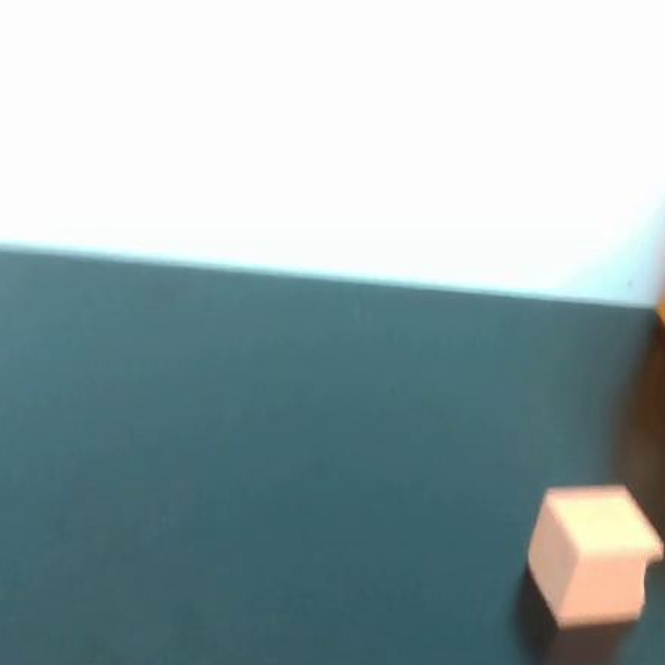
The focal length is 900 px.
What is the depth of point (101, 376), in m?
0.45
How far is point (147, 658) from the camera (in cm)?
31.0
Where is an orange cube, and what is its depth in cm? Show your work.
Location: (596, 544)
Edges: (593, 488), (598, 623)
Size in pixels = √((598 - 593)² + (623 - 488)²) = 135 px
Real size ≈ 5.4 cm
Distance = focal length · real size / size in pixels = 900 · 5.4 / 135 = 36.0 cm
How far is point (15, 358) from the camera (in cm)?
45.4
